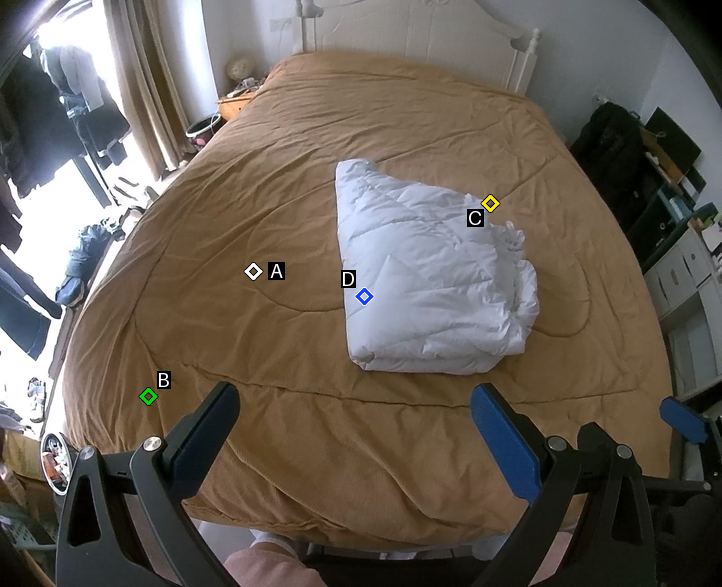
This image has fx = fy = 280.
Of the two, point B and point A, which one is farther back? Point A
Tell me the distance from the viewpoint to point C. 566 mm
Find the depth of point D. 355 mm
